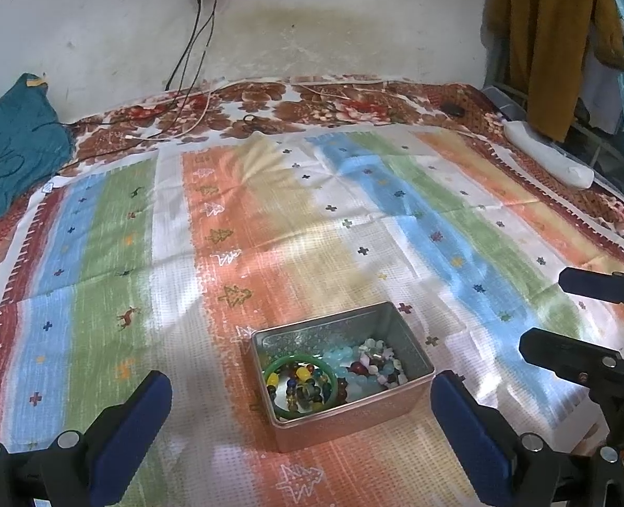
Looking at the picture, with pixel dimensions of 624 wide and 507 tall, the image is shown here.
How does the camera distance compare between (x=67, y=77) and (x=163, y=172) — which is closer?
(x=163, y=172)

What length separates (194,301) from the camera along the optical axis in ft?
1.224

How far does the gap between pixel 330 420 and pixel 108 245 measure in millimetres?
428

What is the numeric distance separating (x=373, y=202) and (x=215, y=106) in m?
0.653

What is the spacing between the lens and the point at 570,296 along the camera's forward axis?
416 mm

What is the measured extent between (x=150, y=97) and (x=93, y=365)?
958mm

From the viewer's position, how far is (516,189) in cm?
71.8

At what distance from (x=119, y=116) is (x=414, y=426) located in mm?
1108

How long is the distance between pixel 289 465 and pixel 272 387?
0.083 meters

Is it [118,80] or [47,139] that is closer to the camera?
[47,139]

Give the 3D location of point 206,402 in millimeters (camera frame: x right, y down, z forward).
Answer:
(-100, 141, 270)

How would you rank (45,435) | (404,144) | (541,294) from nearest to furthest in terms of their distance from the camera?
(45,435)
(541,294)
(404,144)

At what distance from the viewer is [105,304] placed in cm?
34.9

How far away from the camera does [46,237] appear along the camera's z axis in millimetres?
453

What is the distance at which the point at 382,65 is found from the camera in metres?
1.093

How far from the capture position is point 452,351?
32.6cm

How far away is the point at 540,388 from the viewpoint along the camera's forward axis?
0.286m

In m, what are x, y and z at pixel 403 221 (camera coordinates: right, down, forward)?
(0.153, -0.055, 0.523)

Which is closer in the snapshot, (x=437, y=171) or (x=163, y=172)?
(x=163, y=172)

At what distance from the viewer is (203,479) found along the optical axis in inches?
8.34

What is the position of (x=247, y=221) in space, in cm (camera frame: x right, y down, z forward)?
(-10.2, -5.2, 50.3)

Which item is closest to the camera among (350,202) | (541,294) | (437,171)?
(541,294)

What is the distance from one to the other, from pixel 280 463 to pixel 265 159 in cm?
58.3
